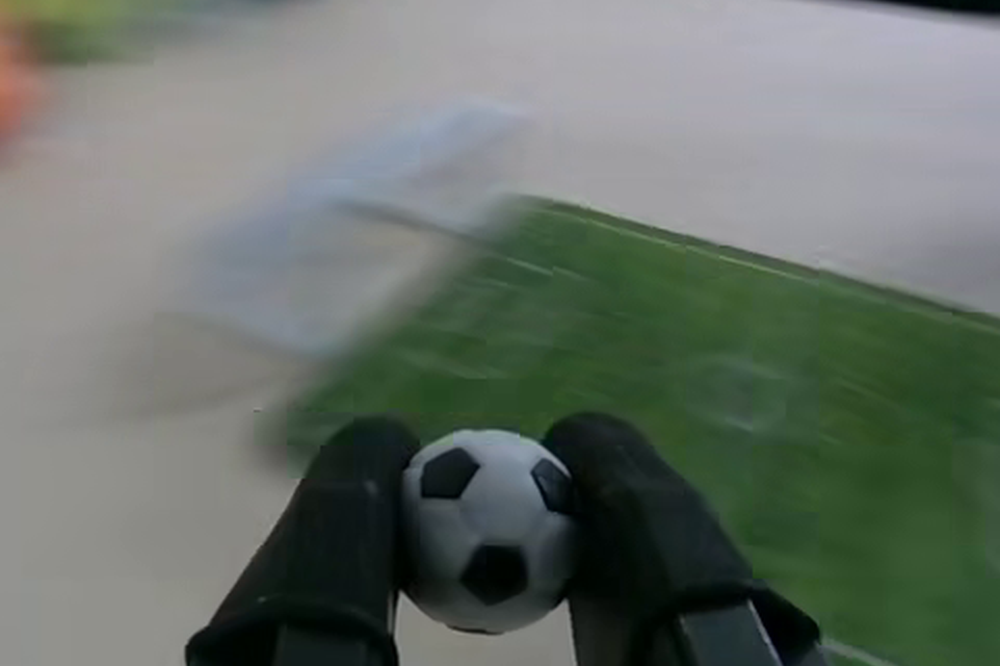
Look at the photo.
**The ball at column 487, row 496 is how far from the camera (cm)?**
8

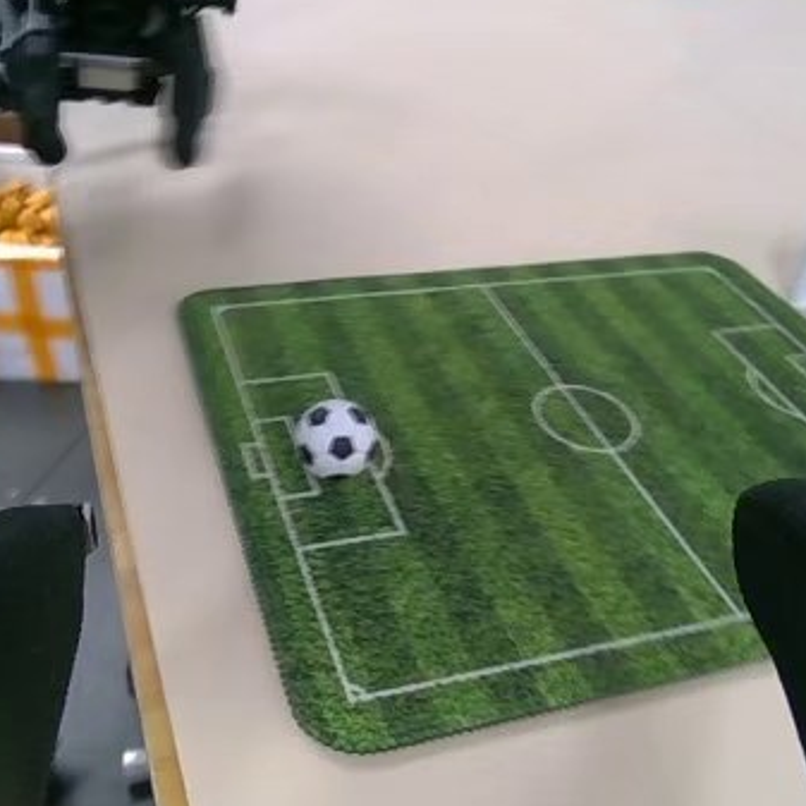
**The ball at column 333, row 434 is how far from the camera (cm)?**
27

